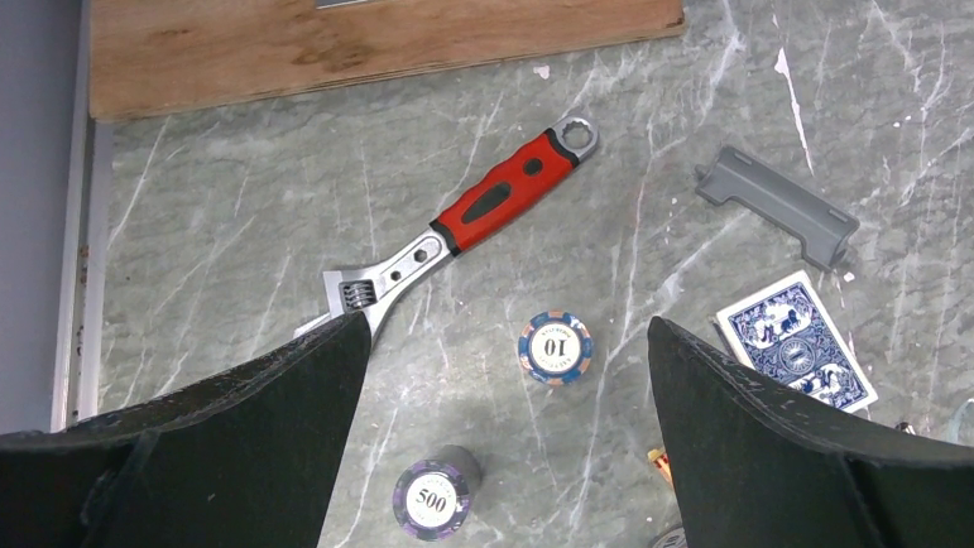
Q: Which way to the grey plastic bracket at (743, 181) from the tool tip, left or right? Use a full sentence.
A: In this image, the grey plastic bracket at (743, 181) sits on the gripper's right.
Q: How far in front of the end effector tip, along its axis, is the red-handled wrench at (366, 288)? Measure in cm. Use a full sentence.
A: Moving straight along its axis, the tool tip reaches the level of the red-handled wrench at (366, 288) after 13.5 cm.
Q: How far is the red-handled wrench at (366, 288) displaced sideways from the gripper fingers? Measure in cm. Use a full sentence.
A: Laterally, the red-handled wrench at (366, 288) lies away from the gripper tips by 10.2 cm to the left.
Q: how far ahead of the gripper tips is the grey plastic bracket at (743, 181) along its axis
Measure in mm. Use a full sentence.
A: Depth-wise, along the approach, the grey plastic bracket at (743, 181) lies in front of the fingers by 203 mm.
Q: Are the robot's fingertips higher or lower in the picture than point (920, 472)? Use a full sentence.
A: In the picture, the robot's fingertips appear higher than point (920, 472).
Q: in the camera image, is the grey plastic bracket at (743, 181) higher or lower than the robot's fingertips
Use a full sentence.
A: In the camera image, the grey plastic bracket at (743, 181) appears higher than the robot's fingertips.
